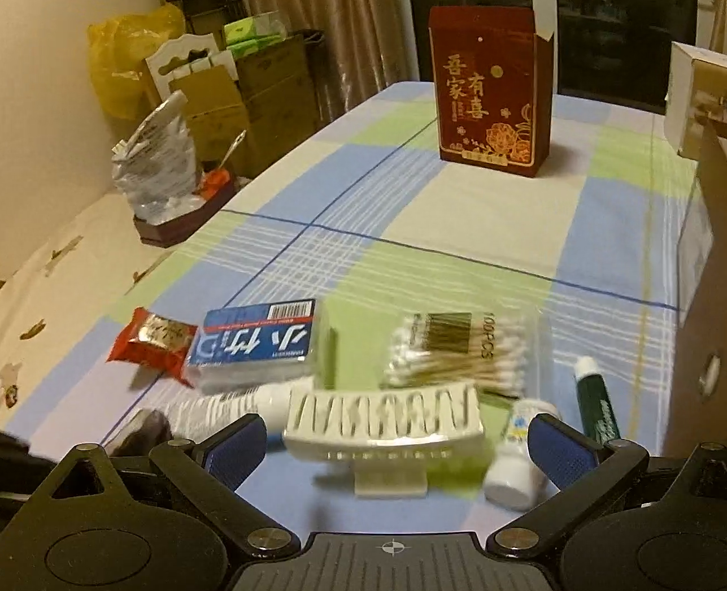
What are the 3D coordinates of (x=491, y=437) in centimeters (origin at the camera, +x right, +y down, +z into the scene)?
(6.5, 7.2, 20.0)

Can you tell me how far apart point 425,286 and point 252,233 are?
0.607 ft

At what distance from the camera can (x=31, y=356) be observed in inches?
30.92

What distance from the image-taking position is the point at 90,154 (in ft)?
4.29

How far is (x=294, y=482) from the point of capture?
0.654ft

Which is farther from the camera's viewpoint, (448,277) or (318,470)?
(448,277)

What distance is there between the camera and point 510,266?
297 millimetres

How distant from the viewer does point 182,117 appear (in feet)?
3.34

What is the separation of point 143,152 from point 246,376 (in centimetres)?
100.4

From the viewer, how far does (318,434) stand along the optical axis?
0.557 ft

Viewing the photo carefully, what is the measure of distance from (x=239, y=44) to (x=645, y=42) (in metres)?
1.46

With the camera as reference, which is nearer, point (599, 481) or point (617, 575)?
point (617, 575)

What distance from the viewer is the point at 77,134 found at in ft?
4.03

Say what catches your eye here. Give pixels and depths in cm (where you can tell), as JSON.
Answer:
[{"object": "yellow plastic bag", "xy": [123, 61], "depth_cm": 111.3}, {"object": "plain cream wall", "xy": [27, 66]}, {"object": "brownish curtain", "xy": [292, 10], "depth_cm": 154.8}]

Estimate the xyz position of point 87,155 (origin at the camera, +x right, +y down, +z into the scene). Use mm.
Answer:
(-1058, -541, 1298)

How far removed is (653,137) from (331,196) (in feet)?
1.42

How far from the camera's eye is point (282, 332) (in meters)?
0.24
